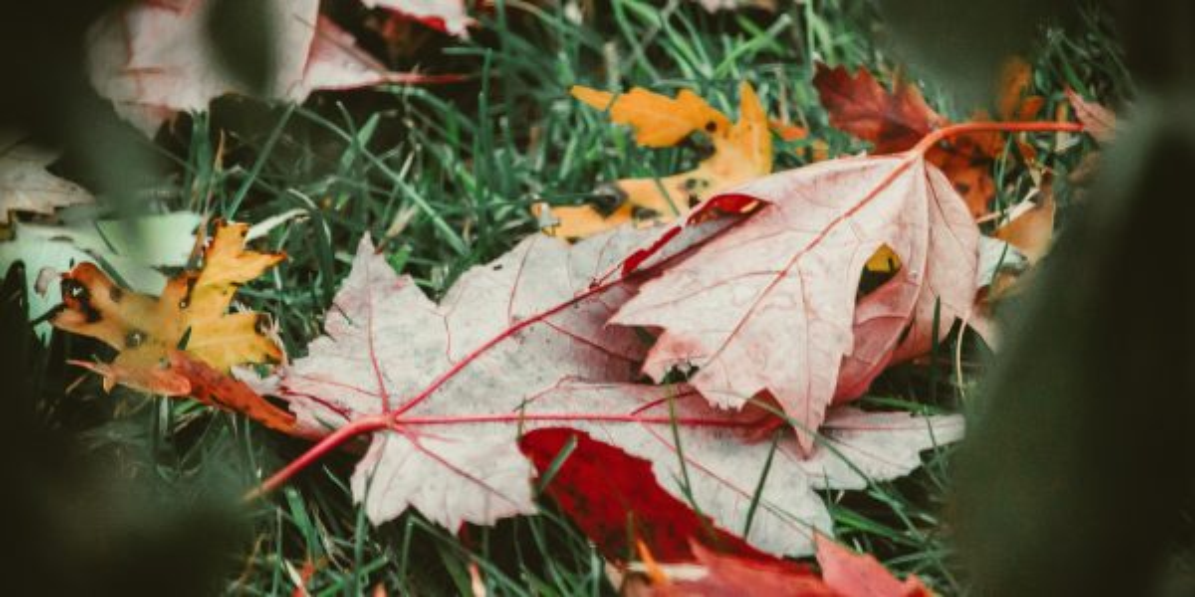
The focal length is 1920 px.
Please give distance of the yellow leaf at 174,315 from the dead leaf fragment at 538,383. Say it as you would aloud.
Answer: seventy-five millimetres
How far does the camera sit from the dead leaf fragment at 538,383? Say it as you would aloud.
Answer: three hundred sixty-five millimetres
